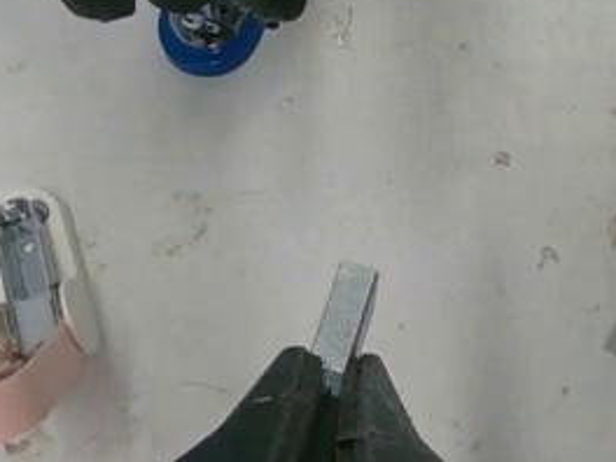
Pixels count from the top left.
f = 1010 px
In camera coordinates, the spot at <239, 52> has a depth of 36.5 cm.
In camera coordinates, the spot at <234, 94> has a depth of 36.4 cm.
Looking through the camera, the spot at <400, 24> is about 36.1 cm away.
